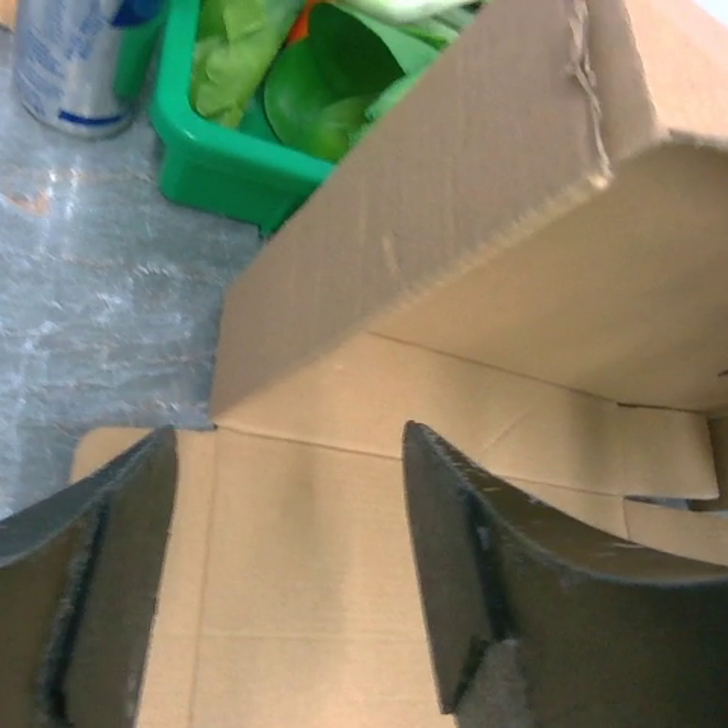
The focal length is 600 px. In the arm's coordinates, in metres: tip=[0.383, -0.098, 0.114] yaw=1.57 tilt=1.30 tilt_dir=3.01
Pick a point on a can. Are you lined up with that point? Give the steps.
Can: pixel (67, 38)
Where the gripper would land if lowered vertically: (180, 506)
Gap right in the picture ≈ -0.070 m
Gap up in the picture ≈ 0.151 m
Picture right, in the arm's axes = (cos(yaw), sin(yaw)) = (cos(1.57), sin(1.57)) = (0.001, 1.000)
Picture up, in the arm's axes = (-sin(yaw), cos(yaw)) = (-1.000, 0.001)
Move = gap right * picture right + gap up * picture up = -0.070 * (0.001, 1.000) + 0.151 * (-1.000, 0.001) = (-0.151, -0.070) m
Target = tip + move = (0.383, -0.098) + (-0.151, -0.070) = (0.232, -0.168) m
Distance to move = sqrt((-0.151)^2 + (-0.070)^2) = 0.166 m
Lined up (within 0.02 m)? 0.166 >= 0.02, so no
